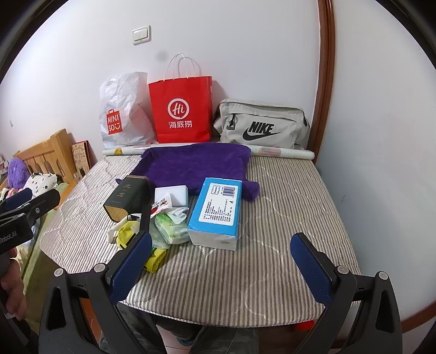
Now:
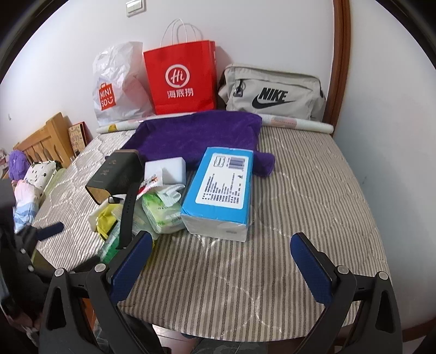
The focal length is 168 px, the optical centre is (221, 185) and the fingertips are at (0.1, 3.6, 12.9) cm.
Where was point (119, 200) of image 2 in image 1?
[136, 218]
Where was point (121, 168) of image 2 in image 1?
[135, 192]
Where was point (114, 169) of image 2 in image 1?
[128, 192]
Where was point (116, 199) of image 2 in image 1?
[133, 217]
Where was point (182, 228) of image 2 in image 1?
[187, 240]
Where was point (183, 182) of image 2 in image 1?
[186, 205]
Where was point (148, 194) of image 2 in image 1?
[160, 214]
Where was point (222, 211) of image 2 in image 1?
[218, 227]
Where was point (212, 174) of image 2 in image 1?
[210, 200]
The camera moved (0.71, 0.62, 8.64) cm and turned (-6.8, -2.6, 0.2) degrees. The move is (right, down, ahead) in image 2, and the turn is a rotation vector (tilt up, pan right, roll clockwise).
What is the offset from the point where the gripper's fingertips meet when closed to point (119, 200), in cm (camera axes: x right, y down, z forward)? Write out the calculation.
In image 1: (136, 218)
Lens distortion: too large to triangulate
Depth ≈ 24.6 cm
Right of the camera ≈ -17.2 cm
Down from the camera ≈ 2.6 cm
Offset = (right, down, depth) − fingertips = (-17.2, 2.6, 24.6) − (0.1, 3.6, 12.9) = (-17.3, -1.0, 11.7) cm
Between the fingers? no
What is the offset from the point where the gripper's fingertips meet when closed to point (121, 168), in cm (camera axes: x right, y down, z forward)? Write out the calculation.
In image 1: (135, 192)
Lens distortion: too large to triangulate
Depth ≈ 28.2 cm
Right of the camera ≈ -19.4 cm
Down from the camera ≈ -3.3 cm
Offset = (right, down, depth) − fingertips = (-19.4, -3.3, 28.2) − (0.1, 3.6, 12.9) = (-19.5, -6.9, 15.3) cm
Between the fingers? no
